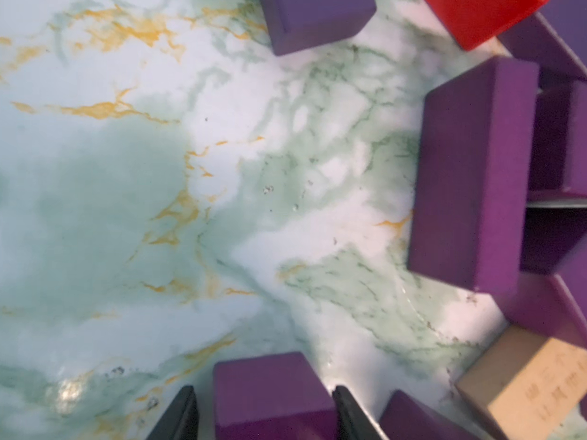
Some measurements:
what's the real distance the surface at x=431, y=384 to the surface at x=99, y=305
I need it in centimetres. 11.8cm
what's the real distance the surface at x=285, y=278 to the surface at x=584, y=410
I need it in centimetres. 13.4cm
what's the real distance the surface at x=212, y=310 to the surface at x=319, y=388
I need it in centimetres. 3.8cm
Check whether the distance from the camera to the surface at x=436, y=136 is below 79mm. no
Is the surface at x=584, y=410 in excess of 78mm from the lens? yes
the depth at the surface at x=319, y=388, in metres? 0.087m
